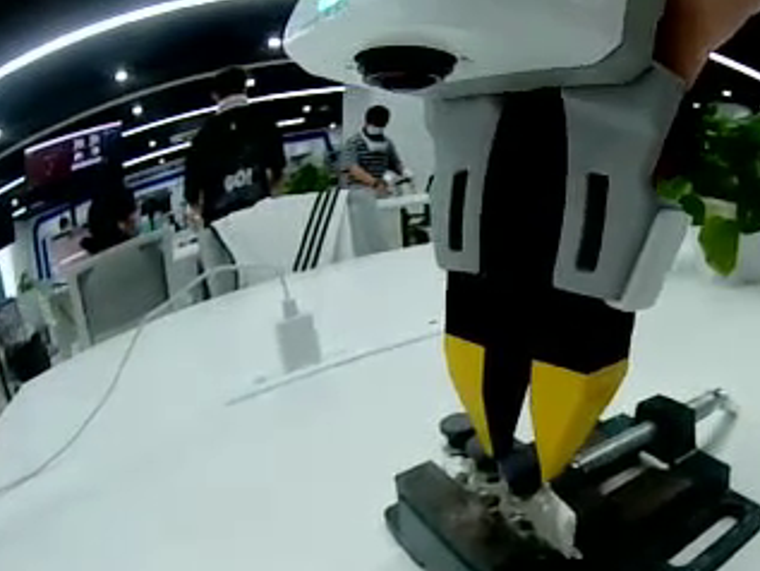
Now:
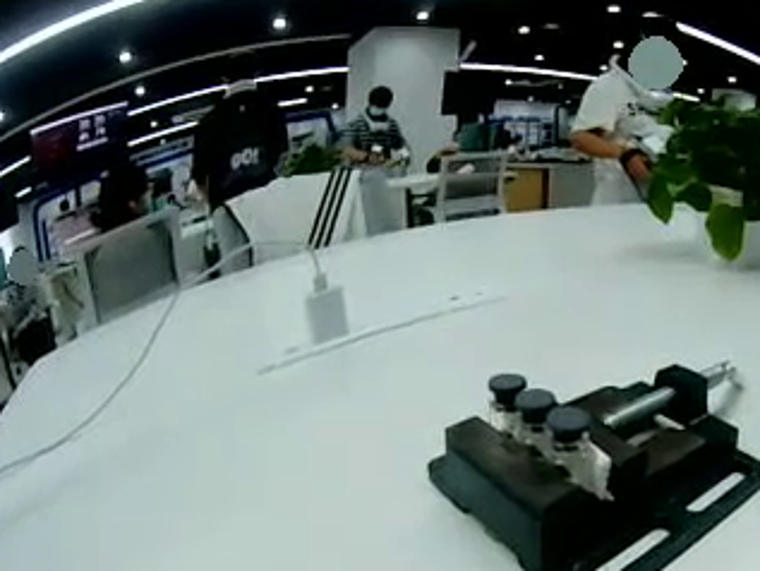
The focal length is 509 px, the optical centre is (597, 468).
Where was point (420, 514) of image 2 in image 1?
[376, 565]
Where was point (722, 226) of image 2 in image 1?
[716, 240]
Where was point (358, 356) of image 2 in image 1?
[329, 384]
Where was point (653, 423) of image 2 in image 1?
[635, 461]
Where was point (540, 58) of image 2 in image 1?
hidden
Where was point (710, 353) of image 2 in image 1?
[702, 379]
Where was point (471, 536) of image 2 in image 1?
out of view
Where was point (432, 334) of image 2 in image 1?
[407, 361]
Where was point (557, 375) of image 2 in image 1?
hidden
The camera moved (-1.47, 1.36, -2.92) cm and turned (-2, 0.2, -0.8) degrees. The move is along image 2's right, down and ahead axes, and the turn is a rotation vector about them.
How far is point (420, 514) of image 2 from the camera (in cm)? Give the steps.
Match in image 1: (376, 565)
Lens distortion: too large to triangulate
Estimated depth ≈ 25.4 cm
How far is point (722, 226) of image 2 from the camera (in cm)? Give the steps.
Match in image 1: (716, 240)
Lens distortion: too large to triangulate
Estimated depth ≈ 70.4 cm
